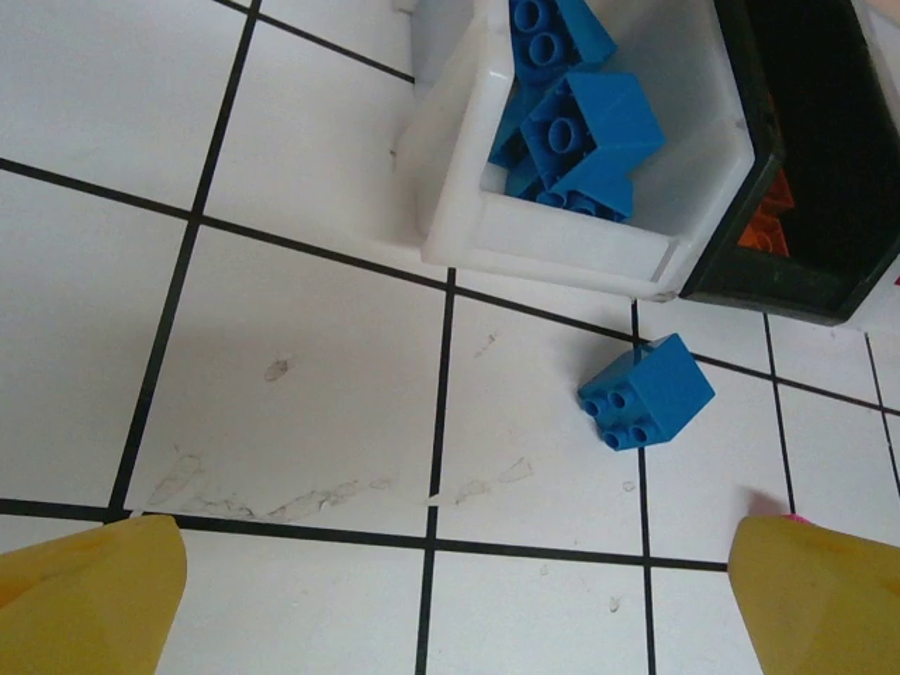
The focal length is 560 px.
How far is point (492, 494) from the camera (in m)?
0.212
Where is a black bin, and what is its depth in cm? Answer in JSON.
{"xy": [810, 83], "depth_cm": 31.0}
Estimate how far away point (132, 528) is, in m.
0.084
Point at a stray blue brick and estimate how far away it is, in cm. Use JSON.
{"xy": [644, 394], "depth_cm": 21.9}
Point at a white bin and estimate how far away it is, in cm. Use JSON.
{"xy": [466, 211], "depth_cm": 19.1}
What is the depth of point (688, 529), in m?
0.248
